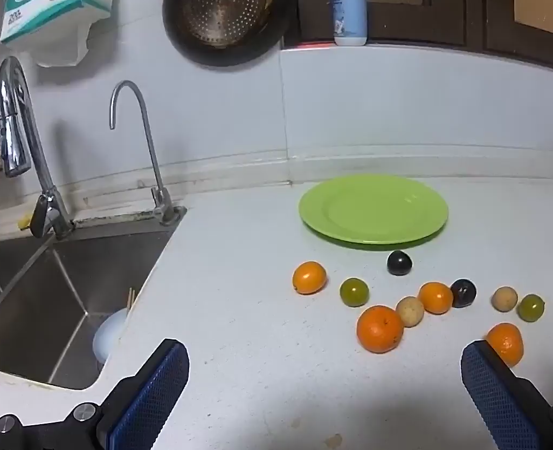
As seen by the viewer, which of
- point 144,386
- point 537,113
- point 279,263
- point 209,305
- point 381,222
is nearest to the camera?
point 144,386

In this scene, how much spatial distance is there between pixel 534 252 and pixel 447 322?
8.04 inches

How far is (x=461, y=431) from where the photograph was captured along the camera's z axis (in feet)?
0.59

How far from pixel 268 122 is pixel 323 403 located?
481 mm

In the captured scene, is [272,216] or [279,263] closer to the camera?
[279,263]

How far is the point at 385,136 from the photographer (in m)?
0.57

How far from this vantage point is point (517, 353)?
202 mm

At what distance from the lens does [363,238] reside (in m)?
0.40

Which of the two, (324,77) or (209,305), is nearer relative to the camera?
(209,305)

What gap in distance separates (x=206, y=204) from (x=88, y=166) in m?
0.32

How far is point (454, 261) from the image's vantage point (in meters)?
0.36

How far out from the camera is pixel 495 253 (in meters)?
0.36

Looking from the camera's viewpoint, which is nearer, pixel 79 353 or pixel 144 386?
pixel 144 386

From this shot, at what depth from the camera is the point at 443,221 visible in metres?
0.40

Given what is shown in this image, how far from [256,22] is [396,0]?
0.968 feet

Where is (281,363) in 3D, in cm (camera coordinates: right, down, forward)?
(0.2, 12.0, 27.0)

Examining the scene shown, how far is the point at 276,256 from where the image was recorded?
0.41 m

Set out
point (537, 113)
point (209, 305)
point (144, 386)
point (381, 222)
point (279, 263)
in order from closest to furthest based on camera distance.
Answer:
point (144, 386) < point (209, 305) < point (279, 263) < point (381, 222) < point (537, 113)

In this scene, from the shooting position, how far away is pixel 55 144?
2.032 ft

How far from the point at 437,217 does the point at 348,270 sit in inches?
6.36

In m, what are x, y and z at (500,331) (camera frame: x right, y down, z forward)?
(0.182, 0.086, 0.216)

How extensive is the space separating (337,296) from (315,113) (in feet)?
1.17

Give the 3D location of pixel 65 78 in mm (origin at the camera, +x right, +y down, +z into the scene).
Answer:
(-454, -309, 545)
